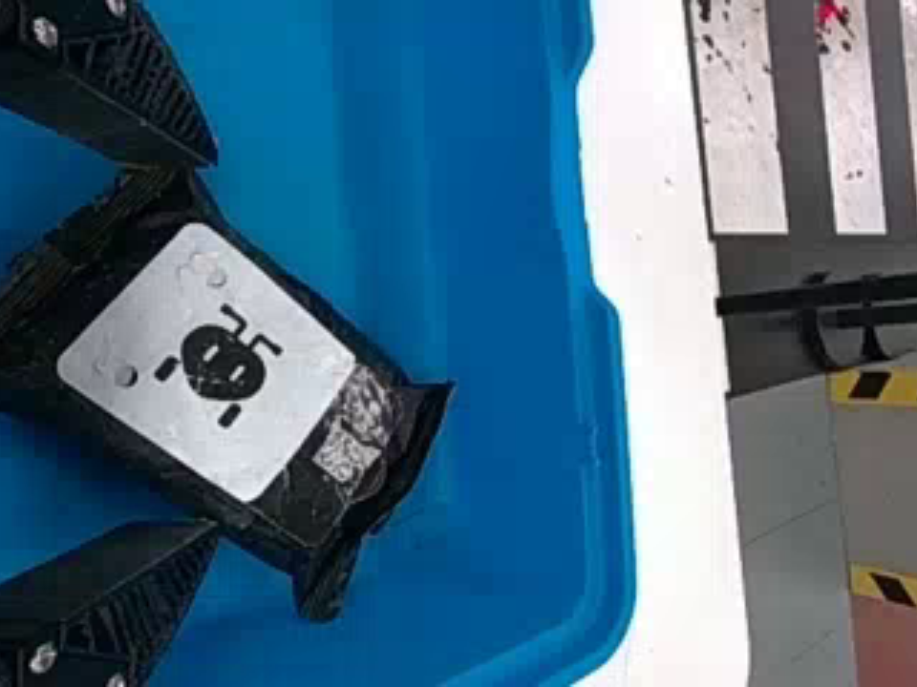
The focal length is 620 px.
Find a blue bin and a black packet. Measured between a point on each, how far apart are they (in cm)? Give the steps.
Blue bin: at (391, 104), depth ≈ 24.7 cm
Black packet: at (170, 353), depth ≈ 16.3 cm
Gap in the image plane ≈ 11.0 cm
Depth gap = 24.7 − 16.3 = 8.4 cm
Straight-line distance = √(gap in the image plane² + depth gap²) = √(11.0² + 8.4²) = 13.8 cm
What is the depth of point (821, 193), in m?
2.047
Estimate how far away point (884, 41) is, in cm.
241.5
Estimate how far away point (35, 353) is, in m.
0.151
